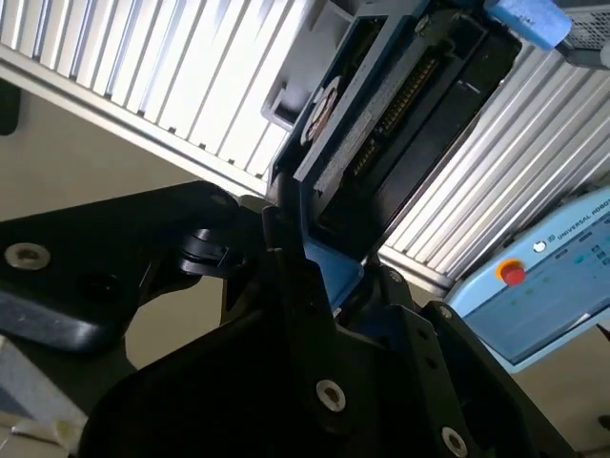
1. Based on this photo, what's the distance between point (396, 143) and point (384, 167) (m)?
The distance is about 0.009 m.
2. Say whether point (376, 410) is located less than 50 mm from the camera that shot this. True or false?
false
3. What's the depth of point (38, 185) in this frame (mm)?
1345 mm from the camera.
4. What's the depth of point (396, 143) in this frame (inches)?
4.9 in.
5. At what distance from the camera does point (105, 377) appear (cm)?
Approximately 6.3 cm.
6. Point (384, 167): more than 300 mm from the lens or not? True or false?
false
